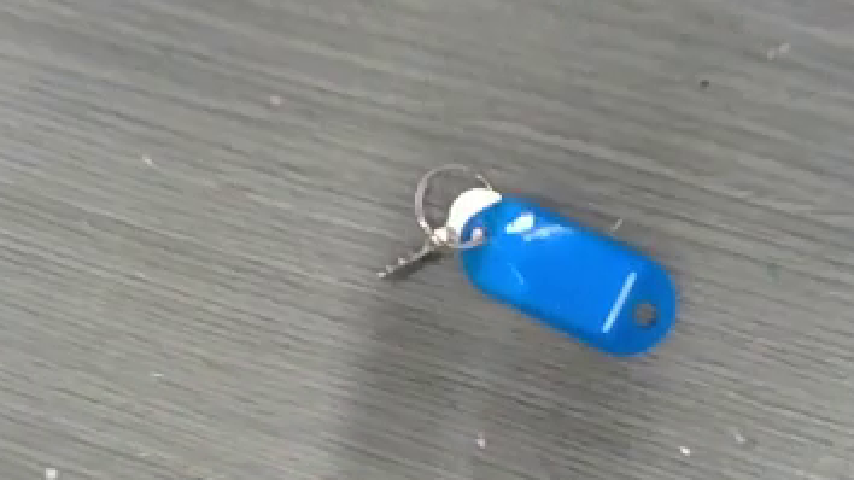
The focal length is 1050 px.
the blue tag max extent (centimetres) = 5
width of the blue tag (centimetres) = 2
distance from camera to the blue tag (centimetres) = 23
